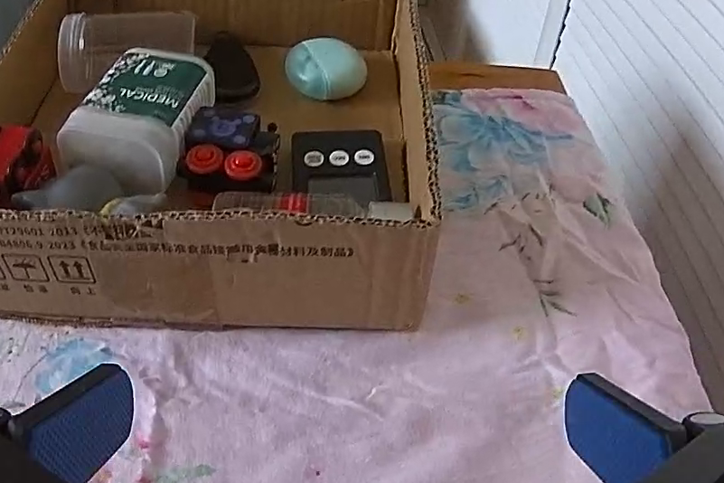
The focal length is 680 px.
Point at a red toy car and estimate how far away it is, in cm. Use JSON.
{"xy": [12, 160], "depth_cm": 30.8}
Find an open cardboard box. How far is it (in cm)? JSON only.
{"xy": [192, 263], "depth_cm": 28.5}
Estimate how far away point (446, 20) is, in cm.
148.3
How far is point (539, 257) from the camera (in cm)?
36.2
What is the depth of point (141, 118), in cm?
33.8
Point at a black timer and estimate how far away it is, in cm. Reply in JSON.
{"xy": [342, 163], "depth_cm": 36.8}
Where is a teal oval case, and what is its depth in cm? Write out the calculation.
Pixel: (324, 70)
Edge pixels: (283, 69), (367, 69)
Span in the image = 367 - 283 = 84 px
Physical span ~ 5.5 cm
Depth = focal length * physical span / span in the image = 680 * 5.5 / 84 = 44.5 cm
